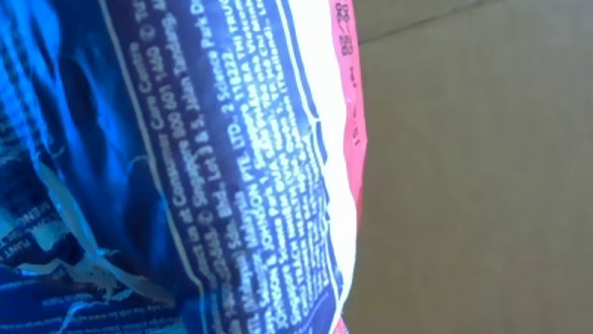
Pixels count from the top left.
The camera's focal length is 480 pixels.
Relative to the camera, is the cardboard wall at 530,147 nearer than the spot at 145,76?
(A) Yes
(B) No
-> B
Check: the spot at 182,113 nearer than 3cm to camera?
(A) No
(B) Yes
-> A
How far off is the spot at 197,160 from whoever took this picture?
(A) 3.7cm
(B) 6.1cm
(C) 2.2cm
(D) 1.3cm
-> B
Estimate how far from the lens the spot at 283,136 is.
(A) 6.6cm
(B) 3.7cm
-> A
